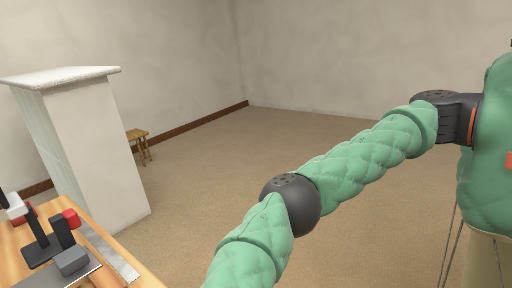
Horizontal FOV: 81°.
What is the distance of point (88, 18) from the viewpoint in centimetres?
332.3

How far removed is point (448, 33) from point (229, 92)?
10.331 ft

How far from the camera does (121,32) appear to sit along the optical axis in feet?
11.825

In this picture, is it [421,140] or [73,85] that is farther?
[73,85]

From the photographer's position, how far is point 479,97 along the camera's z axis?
0.720 m

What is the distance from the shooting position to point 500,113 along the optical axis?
677 mm

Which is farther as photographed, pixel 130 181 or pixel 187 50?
pixel 187 50

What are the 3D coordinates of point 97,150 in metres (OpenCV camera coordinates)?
(-1.141, 0.047, 2.143)

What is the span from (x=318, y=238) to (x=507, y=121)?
150.0 cm

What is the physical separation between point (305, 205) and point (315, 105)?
4.020m

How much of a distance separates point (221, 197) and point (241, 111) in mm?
2605

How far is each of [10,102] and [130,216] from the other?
181.4cm

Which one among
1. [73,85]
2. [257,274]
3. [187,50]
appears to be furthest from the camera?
[187,50]

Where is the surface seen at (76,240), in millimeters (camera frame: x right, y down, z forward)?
(-668, 359, 1109)

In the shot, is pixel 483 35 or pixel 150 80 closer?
pixel 483 35

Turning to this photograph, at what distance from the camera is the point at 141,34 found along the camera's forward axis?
378.5 cm

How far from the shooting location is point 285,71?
452.0cm

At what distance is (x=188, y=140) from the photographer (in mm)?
4079

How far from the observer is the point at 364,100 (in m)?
3.843

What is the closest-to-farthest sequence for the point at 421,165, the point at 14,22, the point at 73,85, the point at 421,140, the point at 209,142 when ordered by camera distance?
the point at 421,140
the point at 73,85
the point at 421,165
the point at 14,22
the point at 209,142

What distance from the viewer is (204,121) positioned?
15.270ft

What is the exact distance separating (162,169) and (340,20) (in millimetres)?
2778

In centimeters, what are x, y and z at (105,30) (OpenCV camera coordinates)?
(-175.4, -132.3, 347.1)
